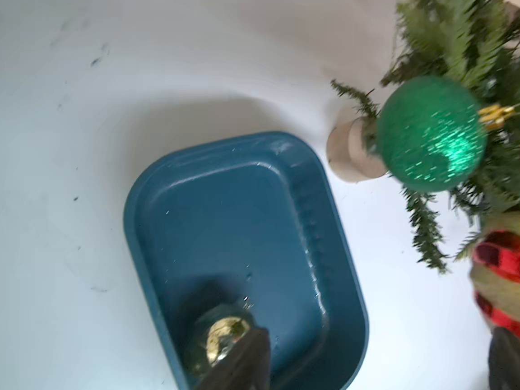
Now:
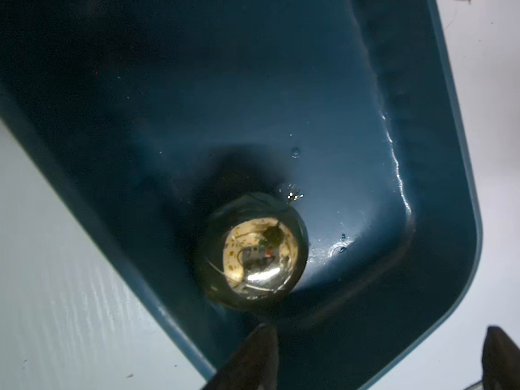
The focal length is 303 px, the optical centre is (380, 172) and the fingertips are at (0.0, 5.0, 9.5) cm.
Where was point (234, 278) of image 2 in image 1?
[211, 357]
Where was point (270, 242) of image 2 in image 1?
[236, 332]
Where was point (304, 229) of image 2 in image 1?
[255, 325]
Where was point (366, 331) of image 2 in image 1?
out of view
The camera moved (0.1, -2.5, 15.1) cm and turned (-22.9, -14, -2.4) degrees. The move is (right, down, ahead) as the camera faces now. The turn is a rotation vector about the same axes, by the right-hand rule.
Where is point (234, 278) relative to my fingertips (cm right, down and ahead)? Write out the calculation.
Same point in image 1: (211, 357)
Lens distortion: small
With the camera's turn undone = (211, 357) rotated by (22.9, 14, 2.4) degrees = (309, 204)
Parallax in x = 309 − 234 = 75 px
Pixels from centre = 309 − 380 = -71 px
Depth = (focal length × move right − pixels from centre × move ahead) / parallax = (303 × 0.1 − (-71) × 15.1) / 75 = (30.3 − (-1072.1)) / 75 = 1102.4 / 75 = 14.7 cm
Right of the camera ≈ -7.1 cm
Down from the camera ≈ 4.8 cm
From the fingertips = (right, down, depth) − fingertips = (-7.1, 4.8, 14.7) − (0.0, 5.0, 9.5) = (-7.1, -0.2, 5.2) cm
Between the fingers? no
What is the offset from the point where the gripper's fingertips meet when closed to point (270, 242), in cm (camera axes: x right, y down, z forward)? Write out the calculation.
Same point in image 1: (236, 332)
Lens distortion: small
With the camera's turn undone = (236, 332) rotated by (22.9, 14, 2.4) degrees = (326, 188)
Parallax in x = 326 − 270 = 56 px
Pixels from centre = 326 − 380 = -54 px
Depth = (focal length × move right − pixels from centre × move ahead) / parallax = (303 × 0.1 − (-54) × 15.1) / 56 = (30.3 − (-815.4)) / 56 = 845.7 / 56 = 15.1 cm
Right of the camera ≈ -5.5 cm
Down from the camera ≈ 3.3 cm
From the fingertips = (right, down, depth) − fingertips = (-5.5, 3.3, 15.1) − (0.0, 5.0, 9.5) = (-5.5, -1.7, 5.6) cm
Between the fingers? no
